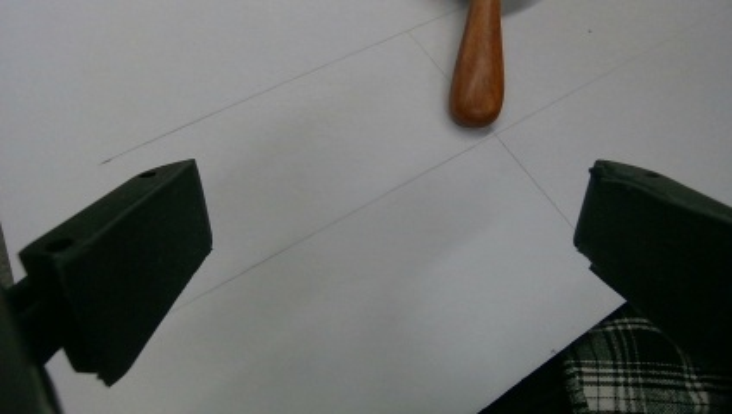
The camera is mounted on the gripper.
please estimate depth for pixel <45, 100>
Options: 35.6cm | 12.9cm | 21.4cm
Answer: 21.4cm
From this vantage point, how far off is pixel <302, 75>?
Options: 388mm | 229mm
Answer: 229mm
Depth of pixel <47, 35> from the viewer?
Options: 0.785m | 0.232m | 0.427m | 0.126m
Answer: 0.232m
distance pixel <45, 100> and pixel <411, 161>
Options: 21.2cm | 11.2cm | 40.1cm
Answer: 21.2cm
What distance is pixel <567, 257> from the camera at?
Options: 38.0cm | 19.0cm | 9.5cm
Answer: 19.0cm
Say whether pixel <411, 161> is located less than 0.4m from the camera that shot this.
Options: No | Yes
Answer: Yes
